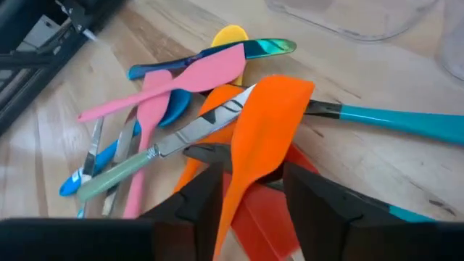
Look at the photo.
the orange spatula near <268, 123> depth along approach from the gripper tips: 4.0 cm
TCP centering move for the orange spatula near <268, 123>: 1.1 cm to the right, 1.0 cm up
